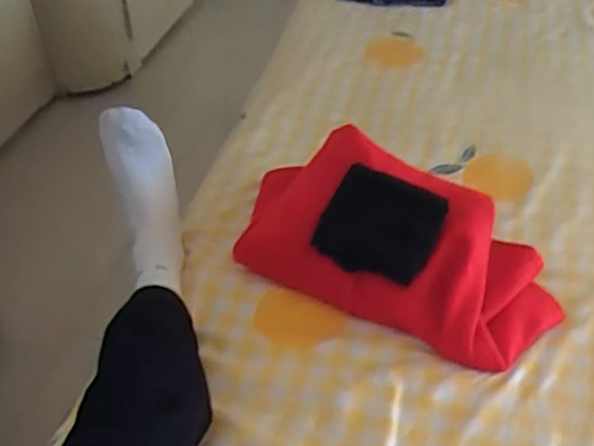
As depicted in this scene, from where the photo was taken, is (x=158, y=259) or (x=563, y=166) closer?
(x=158, y=259)

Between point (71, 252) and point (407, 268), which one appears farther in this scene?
point (71, 252)

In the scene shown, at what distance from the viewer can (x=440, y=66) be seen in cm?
109.9

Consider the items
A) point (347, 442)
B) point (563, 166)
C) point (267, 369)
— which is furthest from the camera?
point (563, 166)

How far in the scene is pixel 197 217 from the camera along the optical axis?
87.2 centimetres

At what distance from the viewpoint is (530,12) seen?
1.247 meters

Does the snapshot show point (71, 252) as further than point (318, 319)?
Yes

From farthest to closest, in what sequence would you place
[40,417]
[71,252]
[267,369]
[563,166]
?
[71,252]
[40,417]
[563,166]
[267,369]

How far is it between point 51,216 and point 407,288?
0.922m

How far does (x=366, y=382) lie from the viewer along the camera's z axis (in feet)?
2.196

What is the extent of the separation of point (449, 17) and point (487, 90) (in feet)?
0.804

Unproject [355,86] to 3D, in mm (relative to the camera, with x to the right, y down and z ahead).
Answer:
(101, -234, 1072)

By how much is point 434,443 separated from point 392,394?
0.207ft

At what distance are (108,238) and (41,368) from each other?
276 millimetres

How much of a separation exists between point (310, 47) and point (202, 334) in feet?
2.058

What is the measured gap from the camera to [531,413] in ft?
2.082

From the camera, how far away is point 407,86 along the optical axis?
1.053 meters

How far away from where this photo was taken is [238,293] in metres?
0.751

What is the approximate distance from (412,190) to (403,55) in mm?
474

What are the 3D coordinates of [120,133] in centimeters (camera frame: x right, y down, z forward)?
(-21.0, -10.7, 74.4)

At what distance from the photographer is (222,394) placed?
0.666 meters

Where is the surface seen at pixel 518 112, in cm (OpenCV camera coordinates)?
(36.2, -18.0, 102.1)

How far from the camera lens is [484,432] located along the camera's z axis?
0.624 meters
